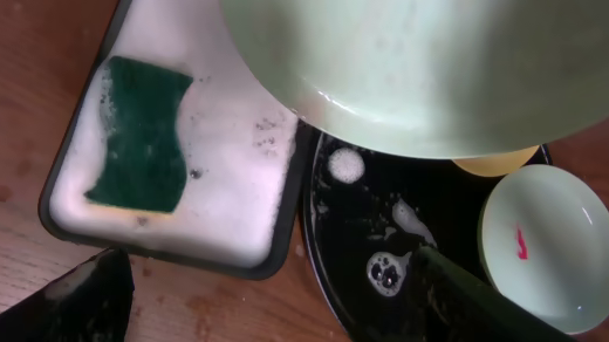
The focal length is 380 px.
Question: Tapping the green sponge located at <138, 131> on its right edge sends it which way, away from the centre or toward the centre of the image?
Answer: away from the centre

Question: To get farther from the green sponge located at <138, 131>, which way should the gripper slide sideways in the camera's view, left or right?
Answer: right

